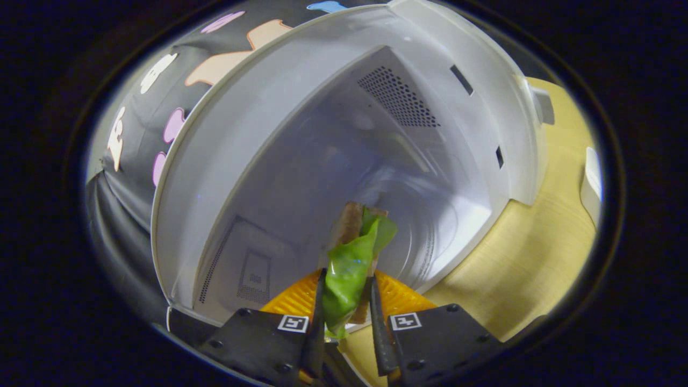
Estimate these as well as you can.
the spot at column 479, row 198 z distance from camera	13.2cm
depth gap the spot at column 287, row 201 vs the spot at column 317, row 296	24.2cm
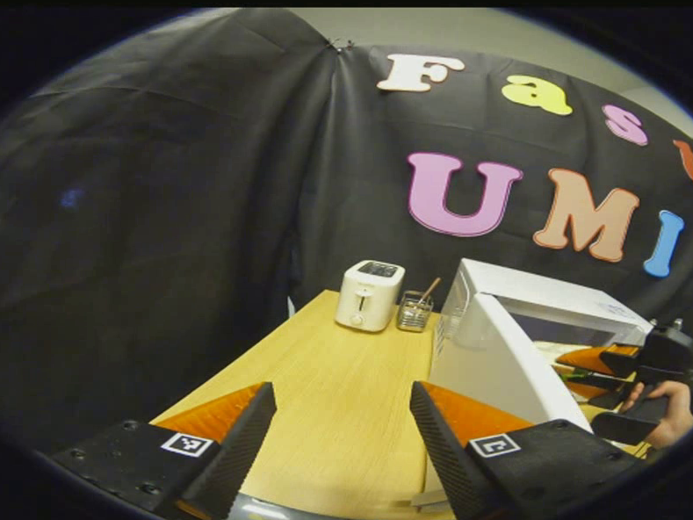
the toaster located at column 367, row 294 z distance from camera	59.2cm
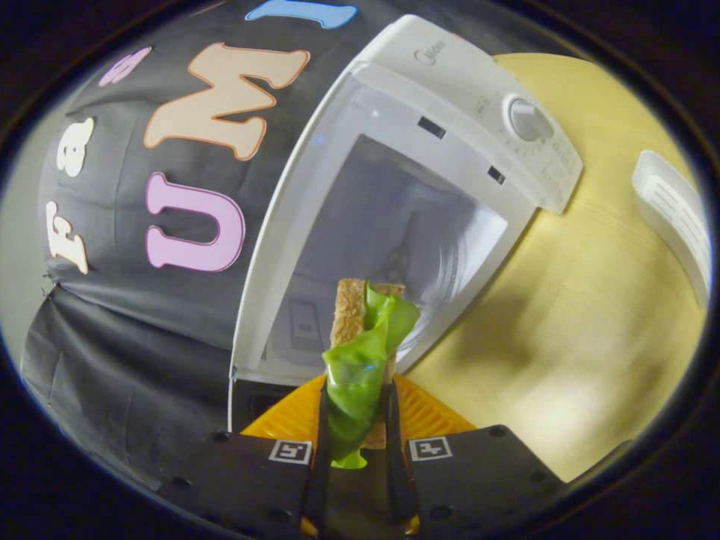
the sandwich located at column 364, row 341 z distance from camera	11.0cm
